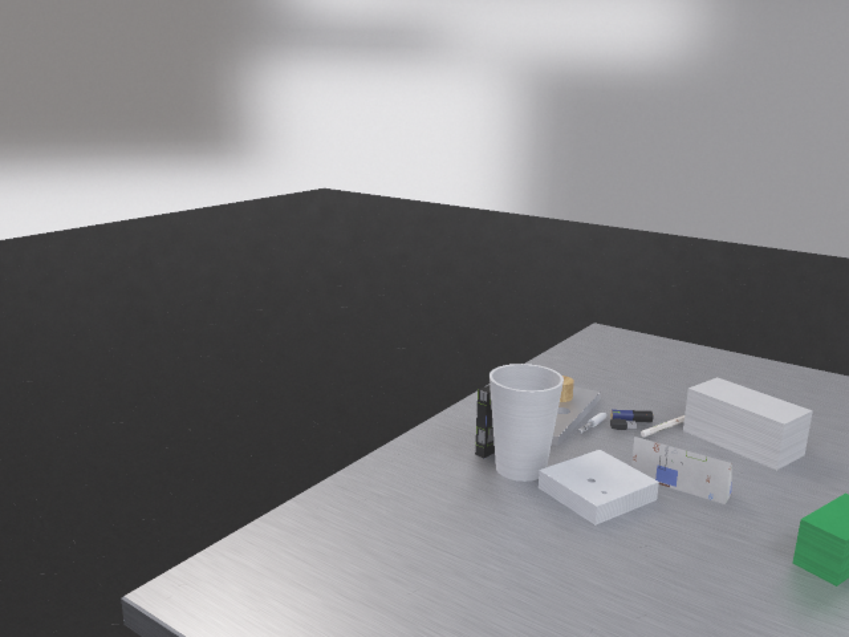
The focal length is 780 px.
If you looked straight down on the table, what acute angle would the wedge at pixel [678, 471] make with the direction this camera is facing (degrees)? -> 56
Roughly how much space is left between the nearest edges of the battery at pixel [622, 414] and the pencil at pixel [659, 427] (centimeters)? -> 1.3
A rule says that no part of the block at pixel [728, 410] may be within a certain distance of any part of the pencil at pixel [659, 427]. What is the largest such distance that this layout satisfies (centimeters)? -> 1.1
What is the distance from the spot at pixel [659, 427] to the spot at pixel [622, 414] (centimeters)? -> 4.7
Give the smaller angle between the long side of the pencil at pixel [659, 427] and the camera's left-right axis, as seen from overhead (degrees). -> 35
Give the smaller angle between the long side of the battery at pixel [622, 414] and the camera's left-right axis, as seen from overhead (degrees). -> 3
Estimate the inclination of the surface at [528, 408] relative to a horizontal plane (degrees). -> 84
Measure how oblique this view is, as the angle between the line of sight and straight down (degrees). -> 72
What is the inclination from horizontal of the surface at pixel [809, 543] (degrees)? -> 90
